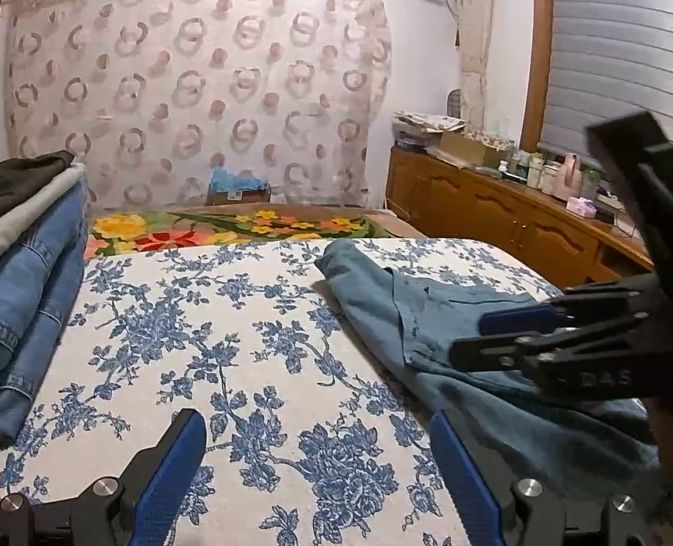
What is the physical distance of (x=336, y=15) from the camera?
5.701 ft

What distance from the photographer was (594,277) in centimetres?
108.5

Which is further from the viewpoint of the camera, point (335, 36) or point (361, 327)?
point (335, 36)

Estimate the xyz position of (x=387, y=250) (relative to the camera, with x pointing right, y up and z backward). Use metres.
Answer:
(0.059, 0.026, -0.421)

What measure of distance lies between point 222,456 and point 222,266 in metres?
0.212

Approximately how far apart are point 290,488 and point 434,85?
98.84 inches

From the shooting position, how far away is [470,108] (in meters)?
1.917

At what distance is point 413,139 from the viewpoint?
2.056m

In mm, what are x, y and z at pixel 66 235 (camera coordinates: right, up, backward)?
(-216, 39, -231)

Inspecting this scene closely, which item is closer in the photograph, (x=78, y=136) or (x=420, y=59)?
(x=78, y=136)

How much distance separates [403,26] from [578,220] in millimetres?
1626

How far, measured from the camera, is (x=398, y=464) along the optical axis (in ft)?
0.536

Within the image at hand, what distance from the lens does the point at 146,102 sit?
1.608m

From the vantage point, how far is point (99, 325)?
0.762 ft

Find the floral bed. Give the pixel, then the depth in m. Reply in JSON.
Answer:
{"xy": [239, 376], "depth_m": 0.208}

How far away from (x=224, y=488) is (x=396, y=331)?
0.149m

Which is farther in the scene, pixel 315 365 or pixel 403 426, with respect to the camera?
pixel 315 365

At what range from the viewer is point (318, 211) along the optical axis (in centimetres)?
148.1
